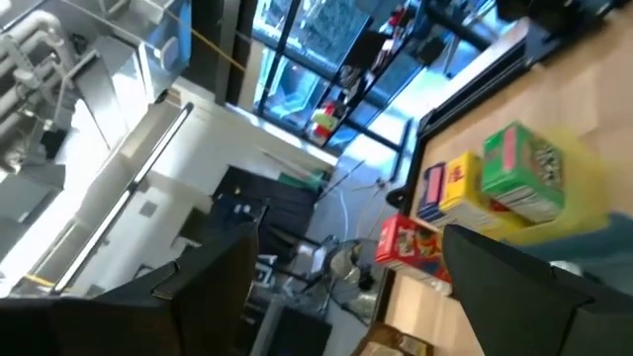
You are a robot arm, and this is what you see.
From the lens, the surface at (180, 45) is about 388.1 cm away.
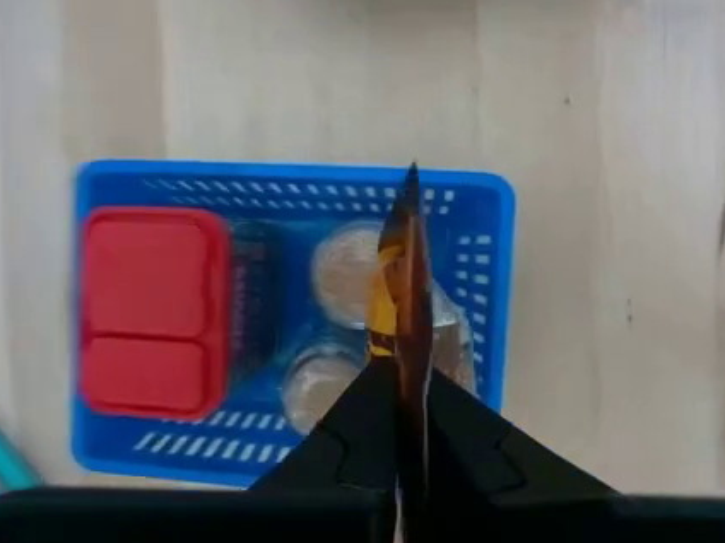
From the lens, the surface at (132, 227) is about 16.4 cm away.
